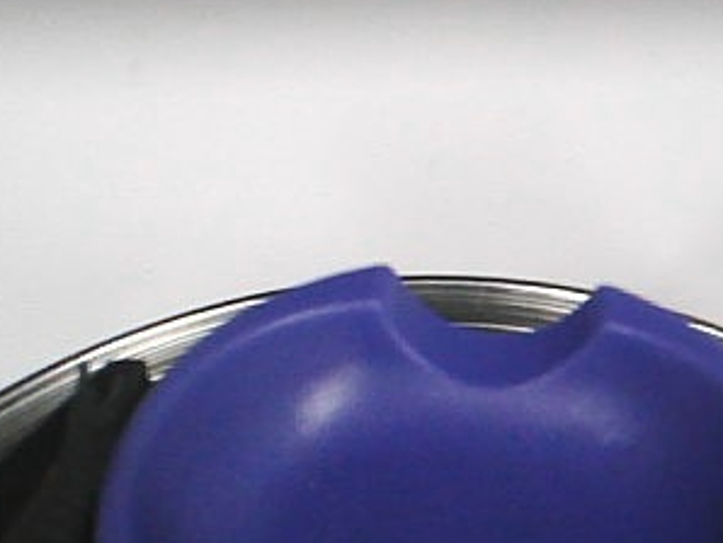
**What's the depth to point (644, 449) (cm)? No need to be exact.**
Approx. 10 centimetres

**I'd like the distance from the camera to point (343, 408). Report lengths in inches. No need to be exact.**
Approx. 4 inches

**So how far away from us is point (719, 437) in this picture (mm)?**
Approx. 102 millimetres

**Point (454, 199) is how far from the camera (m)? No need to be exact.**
Approx. 0.44 metres

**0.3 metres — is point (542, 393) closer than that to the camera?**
Yes

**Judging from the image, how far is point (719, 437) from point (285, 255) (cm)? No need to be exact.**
Approx. 34 centimetres

